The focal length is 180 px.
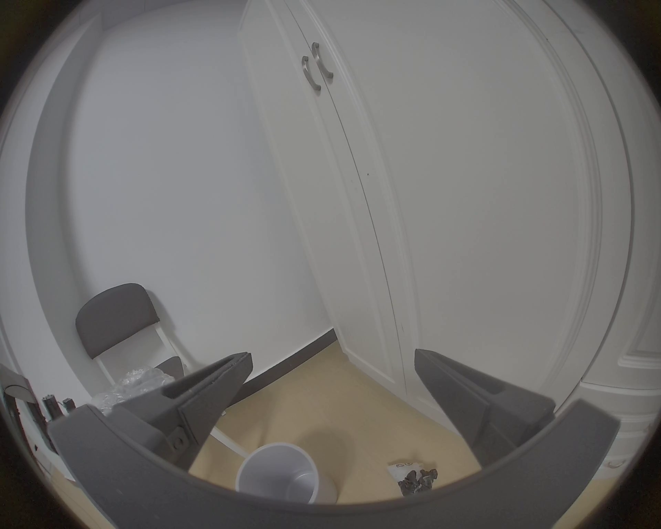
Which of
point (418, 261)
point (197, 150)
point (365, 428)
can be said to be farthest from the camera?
point (197, 150)

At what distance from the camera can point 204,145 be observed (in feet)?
2.004

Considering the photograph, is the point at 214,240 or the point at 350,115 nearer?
the point at 350,115

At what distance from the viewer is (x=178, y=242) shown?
1.994 feet

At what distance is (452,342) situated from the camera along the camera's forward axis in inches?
11.36

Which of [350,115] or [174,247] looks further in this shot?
[174,247]

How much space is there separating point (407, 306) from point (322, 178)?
14.22 inches

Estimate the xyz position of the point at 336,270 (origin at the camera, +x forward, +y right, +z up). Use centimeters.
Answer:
(55.2, 1.9, -1.4)

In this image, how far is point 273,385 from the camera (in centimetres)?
84.4

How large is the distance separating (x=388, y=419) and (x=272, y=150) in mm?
1100

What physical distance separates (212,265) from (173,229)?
23.2 centimetres

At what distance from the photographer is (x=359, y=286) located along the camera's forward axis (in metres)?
0.481

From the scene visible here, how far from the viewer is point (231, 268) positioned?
0.739m

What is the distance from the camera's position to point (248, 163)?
2.400 feet

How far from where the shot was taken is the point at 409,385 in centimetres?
47.0

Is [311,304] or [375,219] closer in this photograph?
[375,219]

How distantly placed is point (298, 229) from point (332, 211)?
258 mm

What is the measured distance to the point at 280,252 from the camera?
0.861m

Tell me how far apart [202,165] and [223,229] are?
1.034 ft

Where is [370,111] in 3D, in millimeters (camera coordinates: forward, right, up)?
(232, 67, 254)

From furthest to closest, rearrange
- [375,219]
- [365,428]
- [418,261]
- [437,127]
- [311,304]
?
[311,304] > [365,428] > [375,219] > [418,261] > [437,127]

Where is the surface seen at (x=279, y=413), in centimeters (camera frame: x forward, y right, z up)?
(66.6, -23.7, -69.0)

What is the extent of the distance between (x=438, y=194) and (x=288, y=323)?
884 mm
